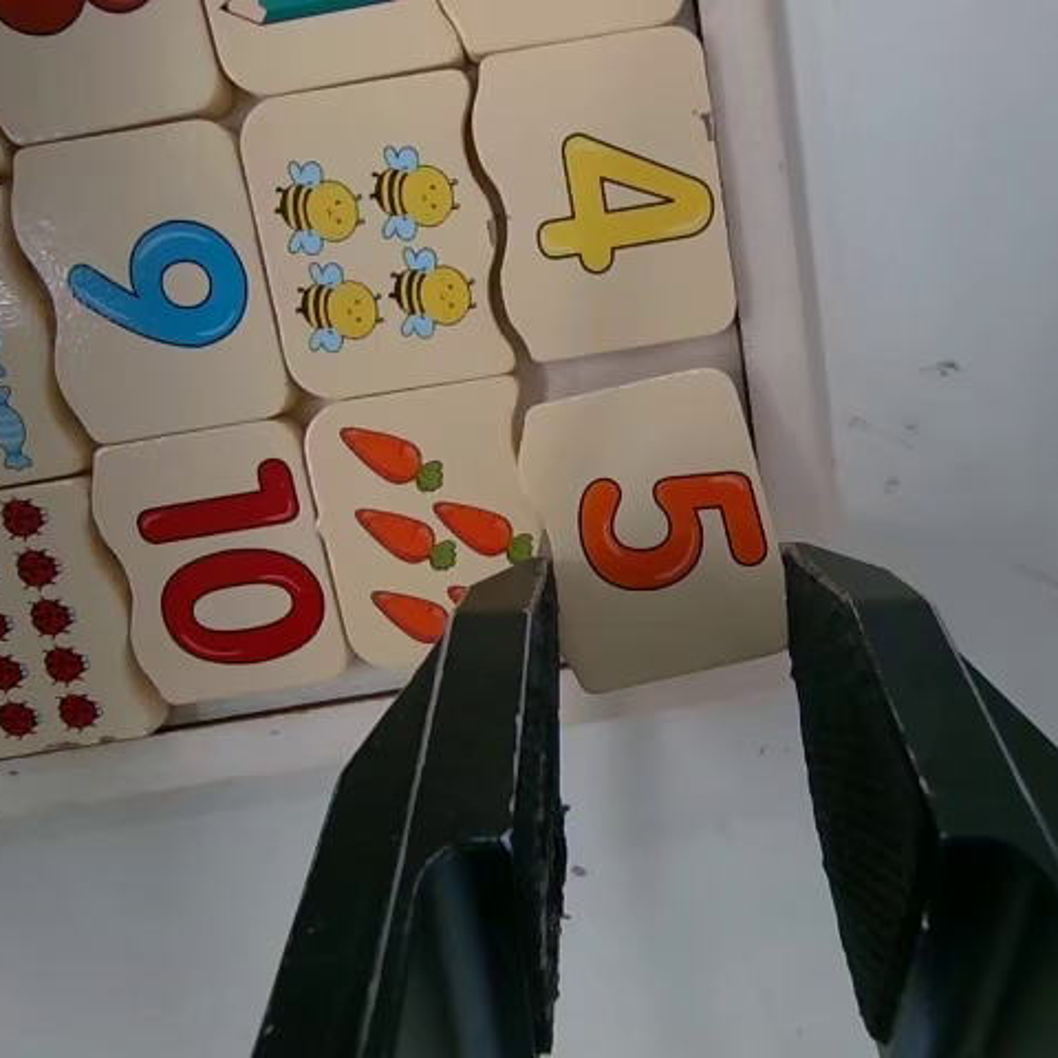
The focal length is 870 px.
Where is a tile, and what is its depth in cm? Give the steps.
Pixel: (640, 474)
Edge pixels: (620, 389), (687, 672)
Apparent size = sqrt((687 - 620)**2 + (672 - 389)**2) = 291 px
Actual size ~ 3.5 cm
Distance from the camera = focal length * actual size / apparent size = 870 * 3.5 / 291 = 10.5 cm
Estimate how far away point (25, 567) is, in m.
0.114
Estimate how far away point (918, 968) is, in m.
0.065
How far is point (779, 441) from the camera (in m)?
0.112
